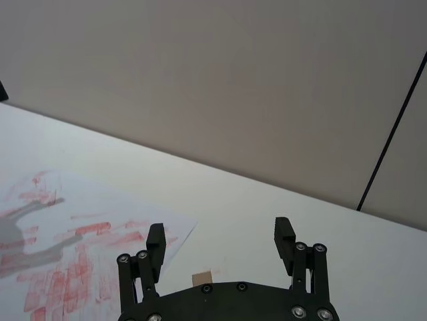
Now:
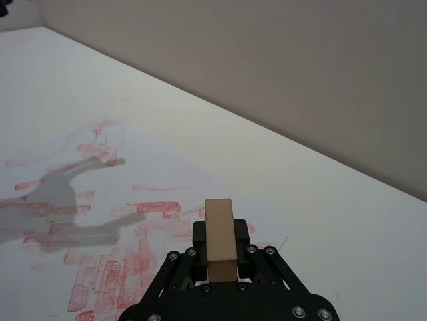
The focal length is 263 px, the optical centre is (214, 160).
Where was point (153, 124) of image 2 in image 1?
[85, 167]
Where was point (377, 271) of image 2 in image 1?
[254, 240]
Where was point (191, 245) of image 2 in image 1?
[119, 249]
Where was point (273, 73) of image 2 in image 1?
[174, 115]
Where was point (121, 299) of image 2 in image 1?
[67, 295]
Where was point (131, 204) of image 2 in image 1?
[70, 230]
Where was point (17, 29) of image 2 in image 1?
out of view
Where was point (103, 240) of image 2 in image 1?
[49, 259]
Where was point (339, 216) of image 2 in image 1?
[230, 210]
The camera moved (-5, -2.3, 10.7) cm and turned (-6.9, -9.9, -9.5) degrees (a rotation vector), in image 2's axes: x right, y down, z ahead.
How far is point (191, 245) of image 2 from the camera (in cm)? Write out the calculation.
Same point in image 1: (119, 249)
Lens distortion: small
With the camera's turn undone = (119, 249) rotated by (6.9, 9.9, 9.5) degrees = (160, 200)
Disparity in y = 200 - 245 = -45 px
Pixels from centre = 200 - 160 = 40 px
Depth = (focal length * move down - pixels from centre * move ahead) / disparity = (263 * (-2.3) - 40 * 10.7) / (-45) = (-604.9 - 428) / (-45) = -1032.9 / (-45) = 23.0 cm
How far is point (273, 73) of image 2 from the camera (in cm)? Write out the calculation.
Same point in image 1: (174, 115)
Lens distortion: small
With the camera's turn undone = (174, 115) rotated by (6.9, 9.9, 9.5) degrees = (230, 80)
Disparity in x = 230 - 273 = -43 px
Pixels from centre = 230 - 214 = 16 px
Depth = (focal length * move right - pixels from centre * move ahead) / disparity = (263 * (-5) - 16 * 10.7) / (-43) = (-1315 - 171.2) / (-43) = -1486.2 / (-43) = 34.6 cm
